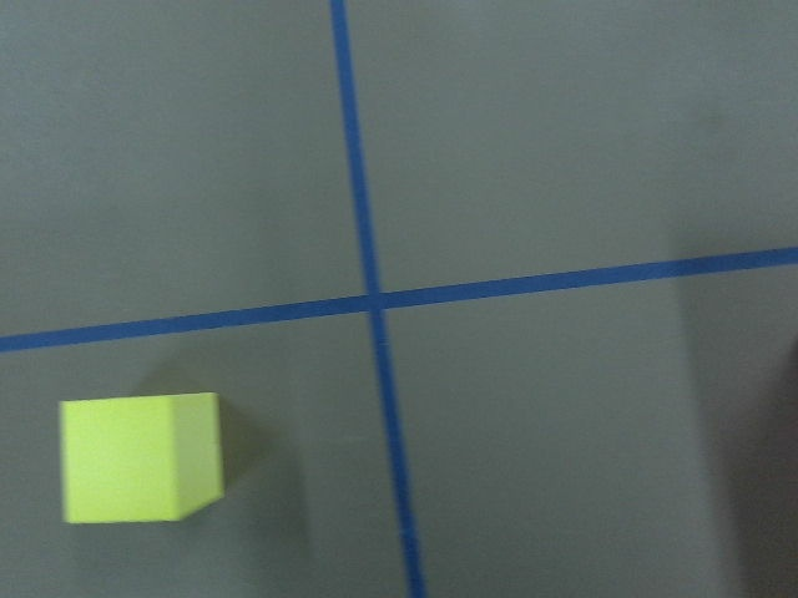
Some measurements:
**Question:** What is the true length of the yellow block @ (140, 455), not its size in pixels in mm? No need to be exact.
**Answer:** At full length, the yellow block @ (140, 455) measures close to 86mm.

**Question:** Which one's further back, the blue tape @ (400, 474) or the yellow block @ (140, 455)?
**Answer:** Between the blue tape @ (400, 474) and the yellow block @ (140, 455), the one lying at greater depth is the blue tape.

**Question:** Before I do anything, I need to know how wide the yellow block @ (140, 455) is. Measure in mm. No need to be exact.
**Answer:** The true width of the yellow block @ (140, 455) is 57mm.

